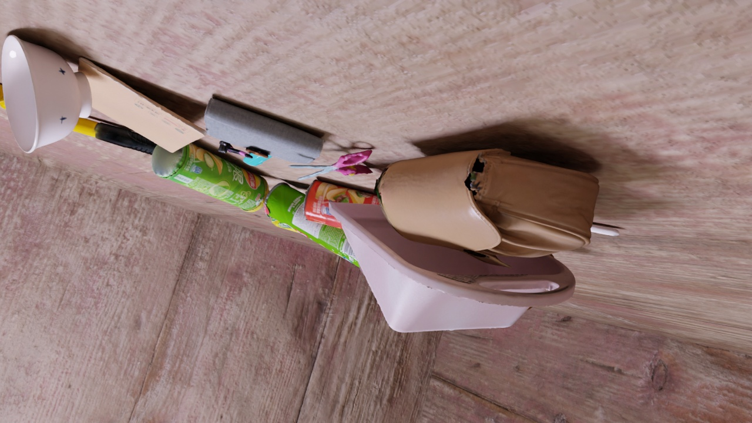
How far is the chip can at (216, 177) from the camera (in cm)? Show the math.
Edge pixels: (153, 151), (266, 196)
Actual size parallel to the image plane ~ 20.6 cm
Apparent size = sqrt((266 - 153)**2 + (196 - 151)**2) = 122 px
Focal length ~ 540 px
Depth = focal length * actual size / apparent size = 540 * 20.6 / 122 = 91.2 cm
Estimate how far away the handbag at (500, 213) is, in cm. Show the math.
Edge pixels: (377, 180), (590, 239)
Actual size parallel to the image plane ~ 21.0 cm
Apparent size = sqrt((590 - 377)**2 + (239 - 180)**2) = 221 px
Depth = focal length * actual size / apparent size = 540 * 21.0 / 221 = 51.3 cm
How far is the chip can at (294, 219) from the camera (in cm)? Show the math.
Edge pixels: (264, 208), (358, 264)
Actual size parallel to the image plane ~ 19.2 cm
Apparent size = sqrt((358 - 264)**2 + (264 - 208)**2) = 109 px
Depth = focal length * actual size / apparent size = 540 * 19.2 / 109 = 95.1 cm
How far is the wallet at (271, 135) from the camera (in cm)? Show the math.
Edge pixels: (204, 114), (319, 154)
Actual size parallel to the image plane ~ 14.2 cm
Apparent size = sqrt((319 - 204)**2 + (154 - 114)**2) = 122 px
Depth = focal length * actual size / apparent size = 540 * 14.2 / 122 = 62.9 cm
